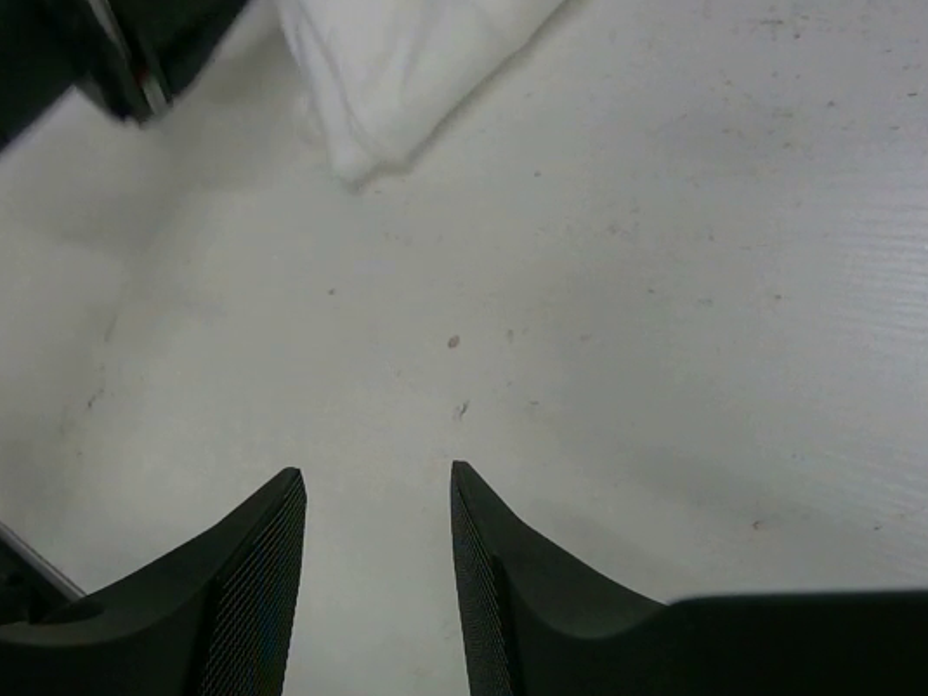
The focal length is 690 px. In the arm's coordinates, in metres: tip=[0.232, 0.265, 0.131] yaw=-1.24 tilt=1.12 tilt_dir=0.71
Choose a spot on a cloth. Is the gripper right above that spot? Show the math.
Cloth: pixel (392, 45)
Going straight down, the gripper lands at: (582, 473)
Offset right in the picture ≈ -0.072 m
Offset up in the picture ≈ 0.185 m
Picture right, in the arm's axes = (cos(yaw), sin(yaw)) = (cos(-1.24), sin(-1.24)) = (0.325, -0.946)
Picture up, in the arm's axes = (-sin(yaw), cos(yaw)) = (0.946, 0.325)
Move = offset right * picture right + offset up * picture up = -0.072 * (0.325, -0.946) + 0.185 * (0.946, 0.325) = (0.152, 0.128) m
New position = tip + move = (0.232, 0.265) + (0.152, 0.128) = (0.384, 0.393) m
Length of the move = sqrt(0.152^2 + 0.128^2) = 0.199 m
Lined up (within 0.02 m)? 0.199 >= 0.02, so no
